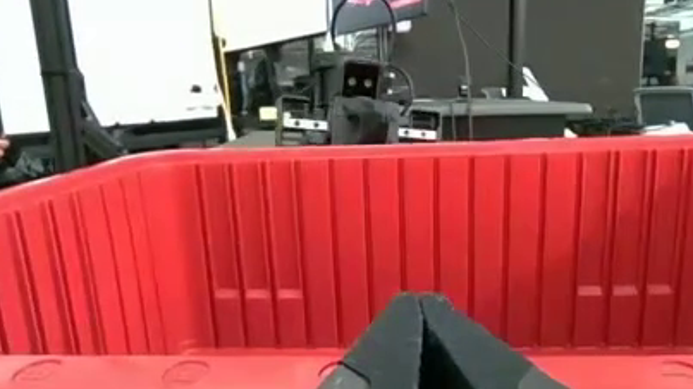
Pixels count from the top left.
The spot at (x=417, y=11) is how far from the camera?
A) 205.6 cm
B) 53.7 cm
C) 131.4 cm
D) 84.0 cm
C
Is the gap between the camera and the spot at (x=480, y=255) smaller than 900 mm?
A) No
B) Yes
B
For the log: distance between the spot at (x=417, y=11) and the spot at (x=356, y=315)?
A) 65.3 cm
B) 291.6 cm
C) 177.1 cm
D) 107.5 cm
D
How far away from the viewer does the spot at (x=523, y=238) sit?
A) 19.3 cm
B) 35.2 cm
B
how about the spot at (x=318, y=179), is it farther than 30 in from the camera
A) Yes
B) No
B
